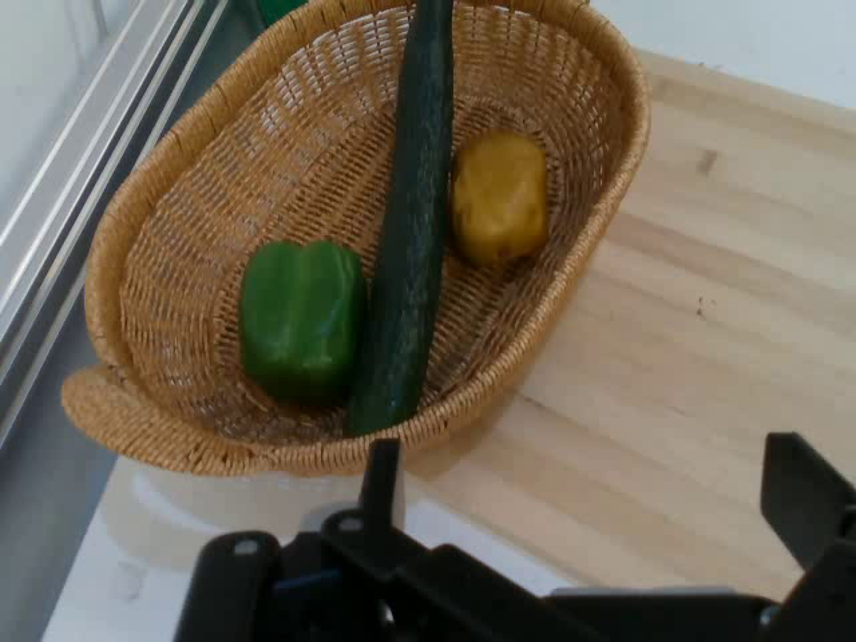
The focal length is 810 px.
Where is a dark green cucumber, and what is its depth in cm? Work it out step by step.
Position in the image: (408, 266)
Edges: (385, 215), (447, 225)
Apparent span = sqrt((447 - 385)^2 + (225 - 215)^2) = 63 px
True span ≈ 3.6 cm
Distance = focal length * true span / apparent span = 810 * 3.6 / 63 = 46.3 cm
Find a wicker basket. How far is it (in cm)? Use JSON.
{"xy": [281, 154], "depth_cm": 55.4}
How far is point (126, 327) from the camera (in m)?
0.459
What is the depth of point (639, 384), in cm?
45.2
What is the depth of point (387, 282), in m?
0.445
